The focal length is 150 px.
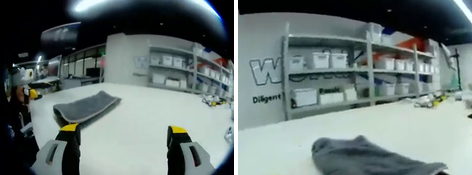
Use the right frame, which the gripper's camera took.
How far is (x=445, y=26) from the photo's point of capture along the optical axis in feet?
12.650

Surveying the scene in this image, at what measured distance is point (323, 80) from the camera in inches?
118.44

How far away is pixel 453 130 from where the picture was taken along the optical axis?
1.664ft

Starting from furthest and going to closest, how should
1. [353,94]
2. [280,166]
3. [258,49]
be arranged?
[353,94] → [258,49] → [280,166]

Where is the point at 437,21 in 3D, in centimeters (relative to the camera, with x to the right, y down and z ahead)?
(224.1, -199.1, 357.5)

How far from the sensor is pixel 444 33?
4309 millimetres

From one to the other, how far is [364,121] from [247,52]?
100.23 inches

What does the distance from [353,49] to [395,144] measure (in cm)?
311.3

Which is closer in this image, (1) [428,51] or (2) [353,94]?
(2) [353,94]

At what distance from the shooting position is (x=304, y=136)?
62.5 cm

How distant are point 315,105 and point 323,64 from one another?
0.661 metres

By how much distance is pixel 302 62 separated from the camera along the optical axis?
2.312 metres

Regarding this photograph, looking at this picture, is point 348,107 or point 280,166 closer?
point 280,166

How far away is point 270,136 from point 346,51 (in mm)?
2836

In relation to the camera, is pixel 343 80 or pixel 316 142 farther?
pixel 343 80

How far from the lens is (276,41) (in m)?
2.493

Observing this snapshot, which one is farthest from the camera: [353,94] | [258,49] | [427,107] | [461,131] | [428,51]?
[428,51]

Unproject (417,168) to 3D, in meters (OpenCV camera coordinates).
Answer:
(0.110, 0.144, 0.227)

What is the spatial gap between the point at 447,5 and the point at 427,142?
12.103ft

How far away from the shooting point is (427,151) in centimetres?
36.4

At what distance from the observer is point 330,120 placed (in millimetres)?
936

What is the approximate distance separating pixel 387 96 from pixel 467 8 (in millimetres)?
2744

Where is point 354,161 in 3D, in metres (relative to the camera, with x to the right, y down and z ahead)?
(-0.005, 0.157, 0.301)
